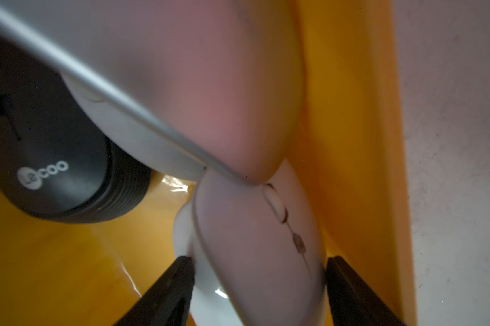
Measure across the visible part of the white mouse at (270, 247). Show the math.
True size ≈ 5.6 cm
Edges: (192, 257), (320, 241)
Size in pixels = sqrt((320 - 192)^2 + (257 - 241)^2) = 129 px
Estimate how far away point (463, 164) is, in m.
0.130
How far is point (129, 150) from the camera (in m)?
0.080
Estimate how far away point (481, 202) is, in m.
0.139
